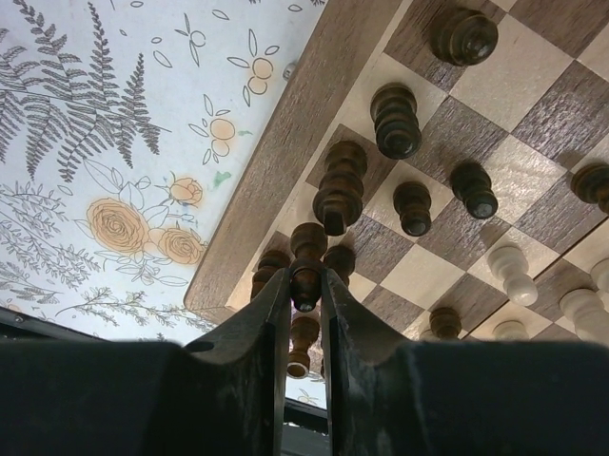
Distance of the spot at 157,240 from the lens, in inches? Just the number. 9.0
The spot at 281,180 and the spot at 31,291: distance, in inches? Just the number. 8.9
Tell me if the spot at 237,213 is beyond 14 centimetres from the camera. Yes.
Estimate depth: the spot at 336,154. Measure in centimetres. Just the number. 15.4
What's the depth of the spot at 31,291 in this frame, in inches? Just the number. 10.7
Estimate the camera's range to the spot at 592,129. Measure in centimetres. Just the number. 14.0
